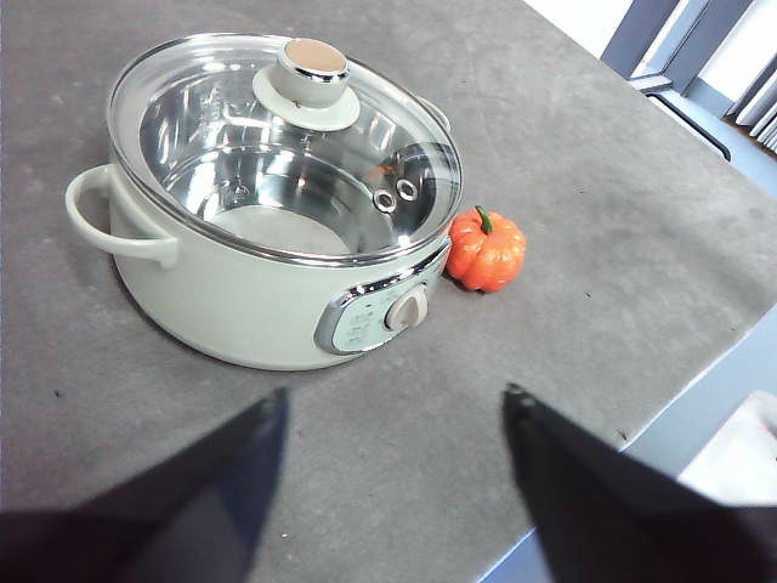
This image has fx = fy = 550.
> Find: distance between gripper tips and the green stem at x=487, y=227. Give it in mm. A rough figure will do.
392
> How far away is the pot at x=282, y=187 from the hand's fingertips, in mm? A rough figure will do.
399
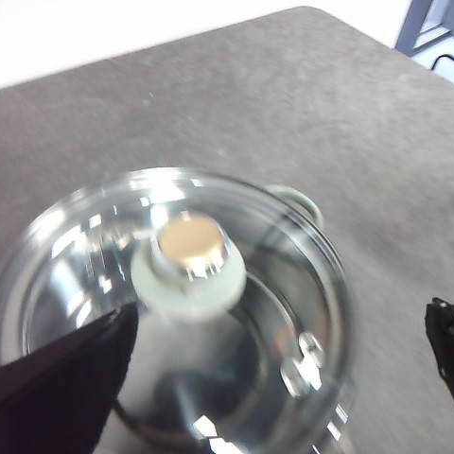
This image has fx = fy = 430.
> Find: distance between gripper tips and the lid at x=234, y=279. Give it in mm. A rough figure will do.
148
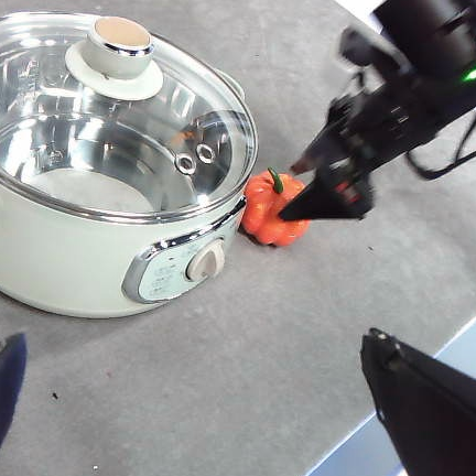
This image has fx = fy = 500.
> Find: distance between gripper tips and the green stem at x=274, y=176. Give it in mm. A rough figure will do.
391
